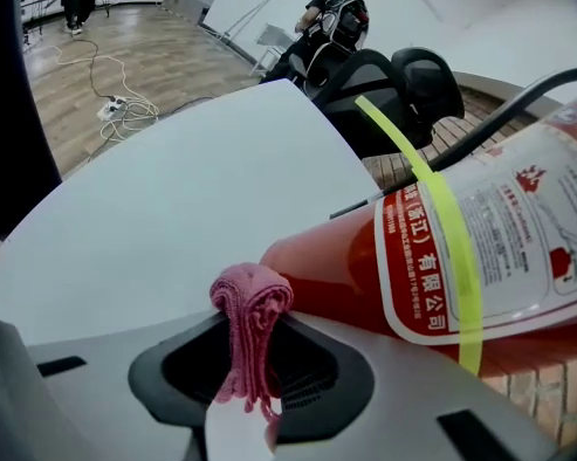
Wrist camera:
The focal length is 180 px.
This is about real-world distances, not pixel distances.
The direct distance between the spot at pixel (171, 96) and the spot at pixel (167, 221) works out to 145.5 centimetres.
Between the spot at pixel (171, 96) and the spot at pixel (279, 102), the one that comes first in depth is the spot at pixel (279, 102).
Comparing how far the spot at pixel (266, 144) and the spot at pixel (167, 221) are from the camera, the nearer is the spot at pixel (167, 221).
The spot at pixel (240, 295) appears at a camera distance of 9.1 centimetres.
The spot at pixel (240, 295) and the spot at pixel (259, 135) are 24.2 centimetres apart.
